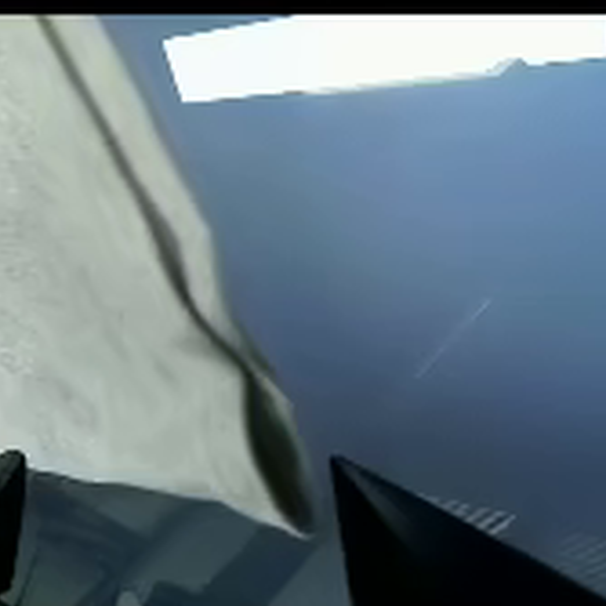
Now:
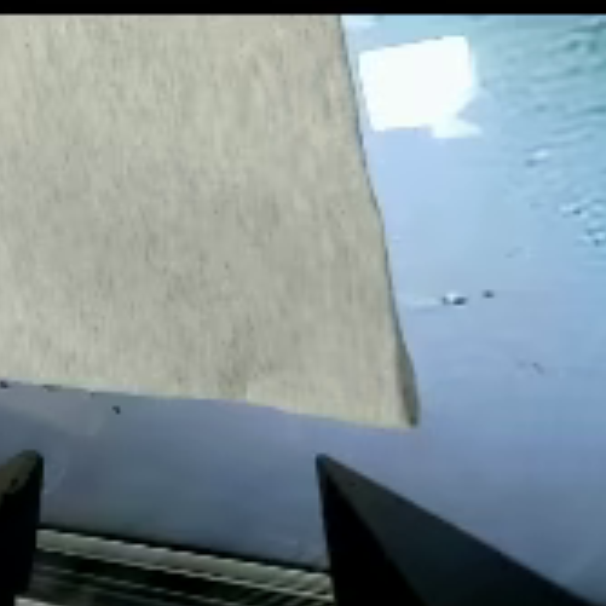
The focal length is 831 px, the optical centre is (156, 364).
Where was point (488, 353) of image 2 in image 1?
hidden
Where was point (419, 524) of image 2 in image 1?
on the gripper
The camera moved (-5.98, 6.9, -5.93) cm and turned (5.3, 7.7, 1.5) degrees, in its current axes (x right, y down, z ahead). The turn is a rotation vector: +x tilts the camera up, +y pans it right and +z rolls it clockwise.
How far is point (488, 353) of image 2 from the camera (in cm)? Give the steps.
In image 1: hidden, so can't triangulate
Depth by eye ~ 23.7 cm
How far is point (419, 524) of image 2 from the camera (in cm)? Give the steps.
In image 1: it moves with the camera, so can't triangulate
Depth by eye ~ 12.9 cm
